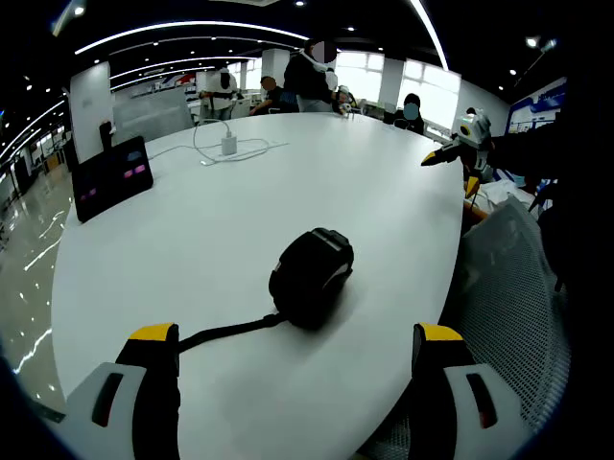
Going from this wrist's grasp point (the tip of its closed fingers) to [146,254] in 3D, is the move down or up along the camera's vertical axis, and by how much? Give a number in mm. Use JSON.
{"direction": "up", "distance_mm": 25}

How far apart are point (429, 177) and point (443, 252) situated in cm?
41.6

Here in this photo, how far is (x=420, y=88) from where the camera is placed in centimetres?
328.0

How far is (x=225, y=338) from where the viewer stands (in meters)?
0.177

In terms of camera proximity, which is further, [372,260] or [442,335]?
[372,260]

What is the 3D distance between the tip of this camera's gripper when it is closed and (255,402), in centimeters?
10.6

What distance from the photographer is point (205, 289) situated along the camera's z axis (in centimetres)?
21.8

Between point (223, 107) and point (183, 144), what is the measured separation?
1999mm

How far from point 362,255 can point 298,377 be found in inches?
7.48

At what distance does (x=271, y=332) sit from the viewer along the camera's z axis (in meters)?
0.190

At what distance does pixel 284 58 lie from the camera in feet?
13.290

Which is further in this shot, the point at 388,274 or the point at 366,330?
the point at 388,274

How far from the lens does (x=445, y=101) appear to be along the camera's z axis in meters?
3.024

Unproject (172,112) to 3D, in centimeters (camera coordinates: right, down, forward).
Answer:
(-74.3, -68.6, 83.2)

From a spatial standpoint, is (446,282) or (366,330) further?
(446,282)

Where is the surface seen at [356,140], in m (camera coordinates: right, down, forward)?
(0.243, -0.414, 0.823)

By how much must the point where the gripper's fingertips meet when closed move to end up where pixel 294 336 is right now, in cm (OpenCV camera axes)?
(-1.2, 4.9, 7.3)

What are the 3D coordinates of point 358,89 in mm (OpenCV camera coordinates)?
(1511, -3850, 4325)

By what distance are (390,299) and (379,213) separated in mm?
195

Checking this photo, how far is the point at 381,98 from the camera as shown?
404.8 centimetres

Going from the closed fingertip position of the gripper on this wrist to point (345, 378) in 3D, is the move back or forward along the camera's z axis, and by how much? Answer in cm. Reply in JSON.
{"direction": "forward", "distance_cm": 4.1}

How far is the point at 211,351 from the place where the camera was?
163 mm

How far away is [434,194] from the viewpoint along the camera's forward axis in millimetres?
494

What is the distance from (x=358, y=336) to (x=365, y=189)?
0.344 metres

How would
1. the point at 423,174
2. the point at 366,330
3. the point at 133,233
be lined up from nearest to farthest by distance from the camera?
the point at 366,330 → the point at 133,233 → the point at 423,174

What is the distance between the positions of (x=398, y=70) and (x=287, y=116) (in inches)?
178.54

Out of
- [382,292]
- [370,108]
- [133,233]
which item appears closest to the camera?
[382,292]
